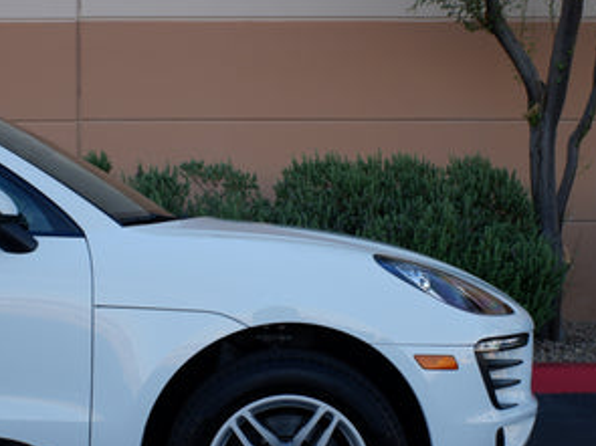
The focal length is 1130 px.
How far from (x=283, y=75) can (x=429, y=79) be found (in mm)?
1236

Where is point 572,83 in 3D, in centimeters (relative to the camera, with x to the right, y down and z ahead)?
(232, -118, 964)

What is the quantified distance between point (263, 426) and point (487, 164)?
4.79m

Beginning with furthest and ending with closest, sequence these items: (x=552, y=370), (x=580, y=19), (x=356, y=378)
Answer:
1. (x=580, y=19)
2. (x=552, y=370)
3. (x=356, y=378)

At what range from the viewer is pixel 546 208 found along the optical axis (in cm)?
846

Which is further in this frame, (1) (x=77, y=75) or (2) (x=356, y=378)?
(1) (x=77, y=75)

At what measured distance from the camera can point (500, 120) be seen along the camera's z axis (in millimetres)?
9701

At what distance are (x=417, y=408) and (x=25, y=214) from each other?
4.77 ft

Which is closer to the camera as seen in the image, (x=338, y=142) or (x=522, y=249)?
(x=522, y=249)

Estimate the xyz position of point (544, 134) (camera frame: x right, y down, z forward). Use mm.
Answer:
(1816, -654, 8401)

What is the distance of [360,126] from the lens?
9.67 metres

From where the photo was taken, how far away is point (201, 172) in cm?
836

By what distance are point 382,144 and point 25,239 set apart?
627 centimetres

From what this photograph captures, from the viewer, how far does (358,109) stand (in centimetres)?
966

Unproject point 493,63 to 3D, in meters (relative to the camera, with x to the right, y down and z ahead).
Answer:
(1.67, -1.36, 9.69)

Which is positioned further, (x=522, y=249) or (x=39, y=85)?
(x=39, y=85)

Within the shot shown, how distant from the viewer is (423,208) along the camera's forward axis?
7822mm

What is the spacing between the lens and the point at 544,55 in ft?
31.6

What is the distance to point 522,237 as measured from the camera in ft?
25.2

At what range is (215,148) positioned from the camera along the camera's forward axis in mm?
9611

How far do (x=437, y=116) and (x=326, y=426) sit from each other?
20.6 feet

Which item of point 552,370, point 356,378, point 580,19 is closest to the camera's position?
point 356,378

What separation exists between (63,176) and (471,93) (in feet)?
20.4
